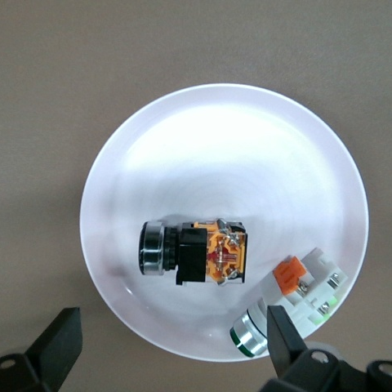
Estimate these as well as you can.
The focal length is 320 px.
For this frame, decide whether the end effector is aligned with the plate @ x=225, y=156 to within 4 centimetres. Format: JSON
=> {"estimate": false}
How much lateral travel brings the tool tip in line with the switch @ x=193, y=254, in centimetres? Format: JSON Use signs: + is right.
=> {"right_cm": 1.0}
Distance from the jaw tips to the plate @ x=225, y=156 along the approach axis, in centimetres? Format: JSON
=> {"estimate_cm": 5.6}
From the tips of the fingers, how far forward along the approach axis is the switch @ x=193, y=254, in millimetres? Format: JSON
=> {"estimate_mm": 34}
